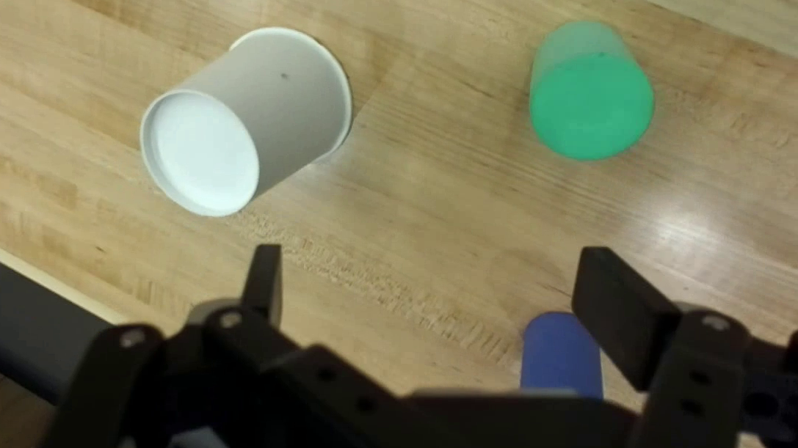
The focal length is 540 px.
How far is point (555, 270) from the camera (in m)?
0.285
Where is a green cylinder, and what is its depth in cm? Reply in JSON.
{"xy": [589, 85], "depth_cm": 17.3}
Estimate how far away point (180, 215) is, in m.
0.364
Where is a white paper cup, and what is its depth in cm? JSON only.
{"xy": [253, 118], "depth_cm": 21.7}
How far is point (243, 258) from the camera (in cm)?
36.0
